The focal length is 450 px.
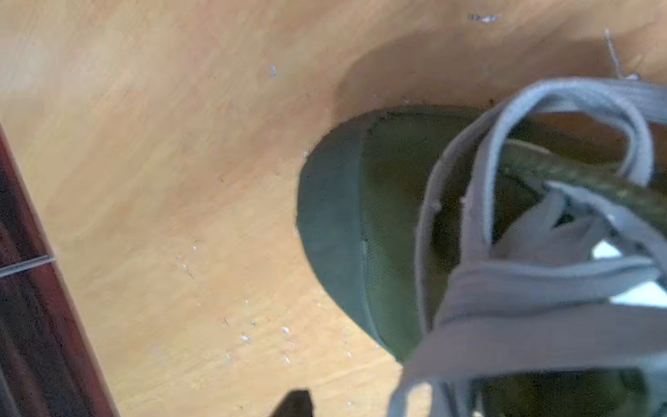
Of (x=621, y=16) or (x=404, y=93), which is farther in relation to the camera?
(x=404, y=93)

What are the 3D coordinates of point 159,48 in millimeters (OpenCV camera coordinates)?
(-95, -85, 264)

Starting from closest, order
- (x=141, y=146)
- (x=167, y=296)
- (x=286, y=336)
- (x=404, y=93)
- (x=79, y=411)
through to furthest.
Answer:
1. (x=404, y=93)
2. (x=286, y=336)
3. (x=141, y=146)
4. (x=167, y=296)
5. (x=79, y=411)

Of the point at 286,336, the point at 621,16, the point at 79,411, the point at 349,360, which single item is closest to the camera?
the point at 621,16

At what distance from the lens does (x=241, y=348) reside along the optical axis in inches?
11.16

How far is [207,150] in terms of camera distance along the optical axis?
25.9 cm

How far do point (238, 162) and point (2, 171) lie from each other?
1.255 feet

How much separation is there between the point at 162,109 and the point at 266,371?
0.153 metres

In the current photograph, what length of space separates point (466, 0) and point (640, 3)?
0.188 ft

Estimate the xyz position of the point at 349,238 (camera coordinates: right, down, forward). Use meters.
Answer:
(0.008, 0.010, 0.170)

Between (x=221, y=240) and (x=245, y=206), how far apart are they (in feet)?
0.100

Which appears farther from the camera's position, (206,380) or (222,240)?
(206,380)

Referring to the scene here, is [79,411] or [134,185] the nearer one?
[134,185]

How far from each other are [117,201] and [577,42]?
0.299 m

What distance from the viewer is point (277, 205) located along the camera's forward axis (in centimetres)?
23.5

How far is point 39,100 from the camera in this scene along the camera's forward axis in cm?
36.6

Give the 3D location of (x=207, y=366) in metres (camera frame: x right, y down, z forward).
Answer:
(-0.074, 0.090, 0.310)

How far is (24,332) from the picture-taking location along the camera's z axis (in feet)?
1.619

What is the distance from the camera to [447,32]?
15.7 centimetres

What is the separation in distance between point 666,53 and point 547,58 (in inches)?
1.39

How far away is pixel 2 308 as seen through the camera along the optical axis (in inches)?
19.33

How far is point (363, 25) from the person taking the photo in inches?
7.03

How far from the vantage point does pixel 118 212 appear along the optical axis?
1.090 ft
